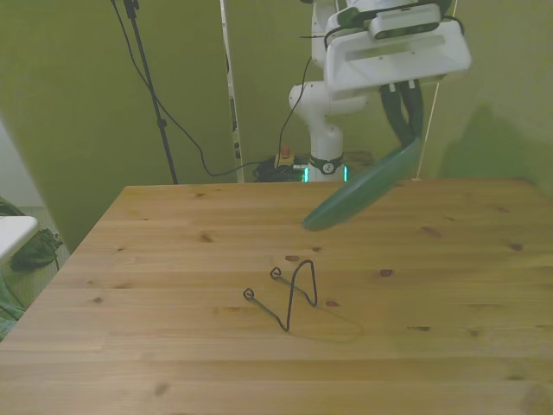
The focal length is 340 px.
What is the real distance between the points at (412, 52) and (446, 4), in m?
0.16
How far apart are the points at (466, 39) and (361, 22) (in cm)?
14.4
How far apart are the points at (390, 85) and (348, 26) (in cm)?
9.7
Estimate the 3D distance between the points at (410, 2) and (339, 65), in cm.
12.1
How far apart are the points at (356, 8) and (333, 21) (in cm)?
3.5
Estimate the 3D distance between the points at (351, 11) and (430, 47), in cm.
11.8
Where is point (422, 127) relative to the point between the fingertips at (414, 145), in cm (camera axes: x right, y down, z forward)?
0.7, -2.3, -0.9
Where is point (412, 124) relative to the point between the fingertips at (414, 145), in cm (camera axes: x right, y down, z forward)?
-0.3, -2.8, -0.2
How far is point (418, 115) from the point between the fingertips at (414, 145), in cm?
4.0
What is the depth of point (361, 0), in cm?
44.9
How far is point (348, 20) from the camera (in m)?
0.45
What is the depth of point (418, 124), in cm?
45.0
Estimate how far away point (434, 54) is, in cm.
45.3
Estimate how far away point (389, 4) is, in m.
0.44
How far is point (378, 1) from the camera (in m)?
0.44
